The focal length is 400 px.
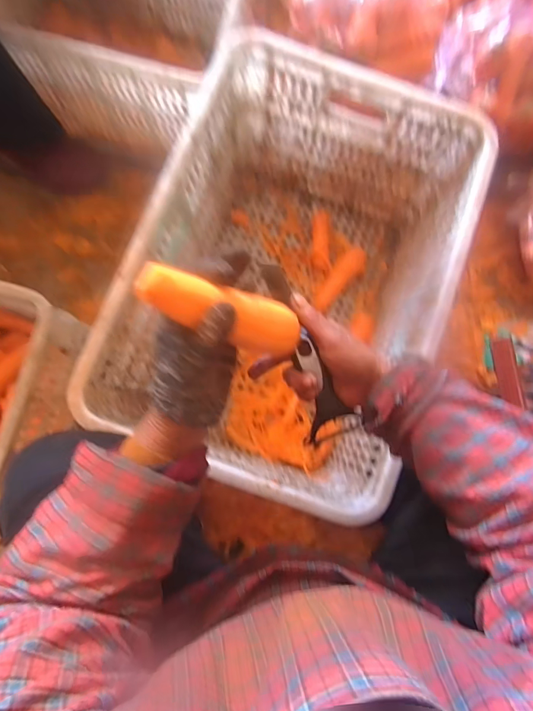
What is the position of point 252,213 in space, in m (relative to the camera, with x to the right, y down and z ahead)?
(-0.030, -0.310, 0.867)

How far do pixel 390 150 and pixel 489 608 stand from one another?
672mm

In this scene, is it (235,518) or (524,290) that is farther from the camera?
(524,290)

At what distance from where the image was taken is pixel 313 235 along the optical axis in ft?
2.75

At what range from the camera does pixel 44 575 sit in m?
0.29

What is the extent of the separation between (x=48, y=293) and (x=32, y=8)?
608mm

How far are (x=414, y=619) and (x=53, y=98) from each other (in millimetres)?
953

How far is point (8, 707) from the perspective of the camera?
195 mm

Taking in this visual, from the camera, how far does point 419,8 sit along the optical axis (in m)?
0.66

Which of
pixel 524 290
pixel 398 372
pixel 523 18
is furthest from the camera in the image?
pixel 524 290

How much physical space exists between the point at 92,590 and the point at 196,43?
109.0cm

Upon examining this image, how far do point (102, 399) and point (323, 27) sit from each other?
0.69 meters

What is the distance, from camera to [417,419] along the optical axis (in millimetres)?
348

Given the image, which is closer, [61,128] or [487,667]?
[487,667]

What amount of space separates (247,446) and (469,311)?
57.1cm

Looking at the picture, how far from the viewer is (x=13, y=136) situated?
77.7cm

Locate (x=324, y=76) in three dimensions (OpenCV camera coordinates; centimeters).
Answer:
(8.8, -41.8, 59.5)

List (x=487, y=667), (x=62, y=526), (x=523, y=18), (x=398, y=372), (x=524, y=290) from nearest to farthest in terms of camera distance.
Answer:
(x=487, y=667) < (x=62, y=526) < (x=398, y=372) < (x=523, y=18) < (x=524, y=290)

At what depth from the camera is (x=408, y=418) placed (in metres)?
0.35

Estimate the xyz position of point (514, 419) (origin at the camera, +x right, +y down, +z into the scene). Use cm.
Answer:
(22.5, 5.8, 35.9)

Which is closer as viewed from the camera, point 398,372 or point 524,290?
point 398,372

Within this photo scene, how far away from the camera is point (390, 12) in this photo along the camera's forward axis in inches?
24.84

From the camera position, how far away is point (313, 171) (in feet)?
2.64
